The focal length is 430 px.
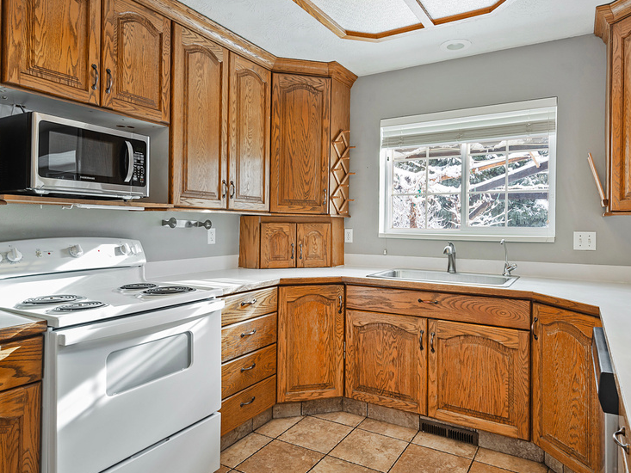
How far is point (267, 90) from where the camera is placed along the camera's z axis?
2967mm

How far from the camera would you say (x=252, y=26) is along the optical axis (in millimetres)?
2531

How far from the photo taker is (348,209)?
11.0 feet

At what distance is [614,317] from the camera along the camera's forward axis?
1434 millimetres

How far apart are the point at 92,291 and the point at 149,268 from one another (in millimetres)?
446

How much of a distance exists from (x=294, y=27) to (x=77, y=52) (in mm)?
1139

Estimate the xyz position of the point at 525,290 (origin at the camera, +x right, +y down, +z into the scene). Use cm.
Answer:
(105, 27, 208)

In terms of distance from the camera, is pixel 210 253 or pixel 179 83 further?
pixel 210 253

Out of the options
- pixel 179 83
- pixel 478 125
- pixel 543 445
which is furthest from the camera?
pixel 478 125

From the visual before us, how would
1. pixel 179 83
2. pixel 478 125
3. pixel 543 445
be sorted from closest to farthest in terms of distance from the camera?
pixel 543 445 → pixel 179 83 → pixel 478 125

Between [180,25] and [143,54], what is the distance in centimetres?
32

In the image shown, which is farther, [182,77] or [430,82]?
[430,82]

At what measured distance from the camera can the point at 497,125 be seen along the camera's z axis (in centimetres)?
279

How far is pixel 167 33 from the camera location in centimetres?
231

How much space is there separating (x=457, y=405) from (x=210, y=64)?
2.36 m

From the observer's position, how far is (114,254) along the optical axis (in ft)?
7.55

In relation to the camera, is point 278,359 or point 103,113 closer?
point 103,113

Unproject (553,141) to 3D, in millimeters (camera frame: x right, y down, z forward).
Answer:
(1490, -595, 2605)

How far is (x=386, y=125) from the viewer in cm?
322

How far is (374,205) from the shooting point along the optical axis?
326 centimetres

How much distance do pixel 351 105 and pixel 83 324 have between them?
2501 mm

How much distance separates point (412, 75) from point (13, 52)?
2.34 m

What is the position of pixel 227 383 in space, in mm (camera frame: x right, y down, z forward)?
(-448, 764, 2274)
